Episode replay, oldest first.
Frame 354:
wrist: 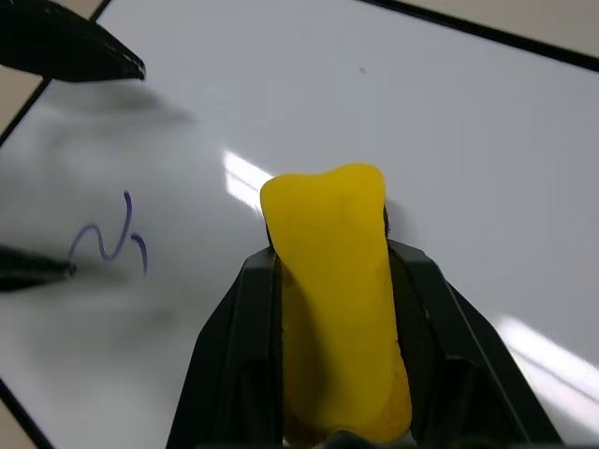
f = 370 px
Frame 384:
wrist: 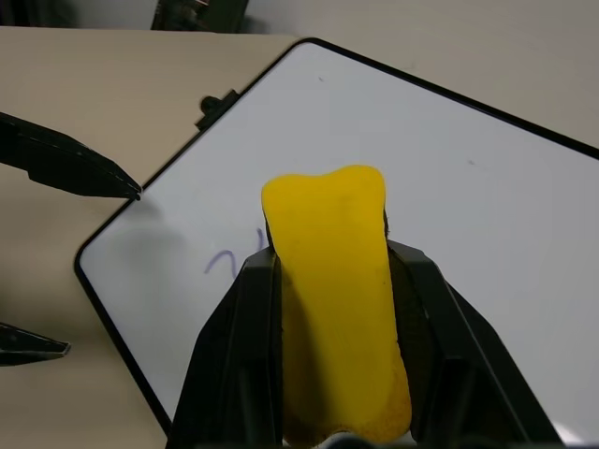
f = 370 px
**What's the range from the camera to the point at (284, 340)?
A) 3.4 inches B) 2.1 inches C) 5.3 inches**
A

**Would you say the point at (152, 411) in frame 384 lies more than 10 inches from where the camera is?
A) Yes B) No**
B

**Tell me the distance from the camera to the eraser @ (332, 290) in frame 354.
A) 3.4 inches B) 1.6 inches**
A

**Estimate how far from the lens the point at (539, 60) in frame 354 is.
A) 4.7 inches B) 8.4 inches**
A

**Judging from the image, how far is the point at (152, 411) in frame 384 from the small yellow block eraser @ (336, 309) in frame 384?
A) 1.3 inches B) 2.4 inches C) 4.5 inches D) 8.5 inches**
C

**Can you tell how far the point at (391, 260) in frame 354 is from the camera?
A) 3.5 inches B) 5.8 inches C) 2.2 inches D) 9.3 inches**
A

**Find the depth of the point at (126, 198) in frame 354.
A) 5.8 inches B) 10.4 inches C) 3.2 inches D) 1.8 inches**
A

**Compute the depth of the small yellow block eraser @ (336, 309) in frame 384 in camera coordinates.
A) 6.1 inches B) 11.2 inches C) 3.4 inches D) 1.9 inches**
C

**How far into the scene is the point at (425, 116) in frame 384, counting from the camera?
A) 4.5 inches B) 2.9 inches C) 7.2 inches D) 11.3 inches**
C

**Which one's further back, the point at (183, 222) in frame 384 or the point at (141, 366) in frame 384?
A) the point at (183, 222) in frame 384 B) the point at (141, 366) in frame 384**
A

